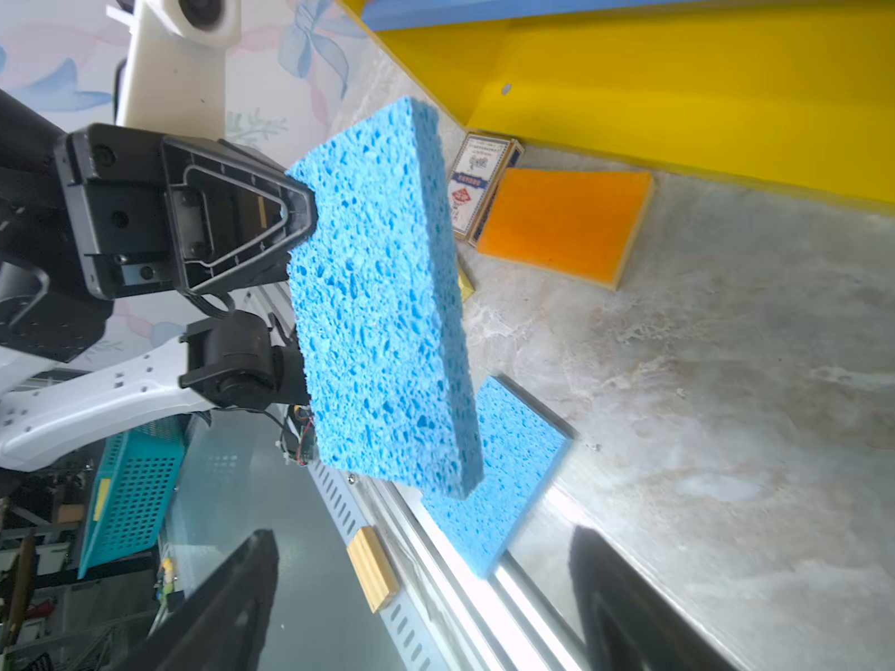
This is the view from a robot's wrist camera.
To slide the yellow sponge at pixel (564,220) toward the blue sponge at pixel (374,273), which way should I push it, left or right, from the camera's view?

left

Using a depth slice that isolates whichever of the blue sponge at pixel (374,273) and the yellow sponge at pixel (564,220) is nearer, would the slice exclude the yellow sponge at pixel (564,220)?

yes

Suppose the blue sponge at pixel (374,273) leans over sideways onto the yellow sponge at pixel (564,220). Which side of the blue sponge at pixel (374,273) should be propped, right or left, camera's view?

right

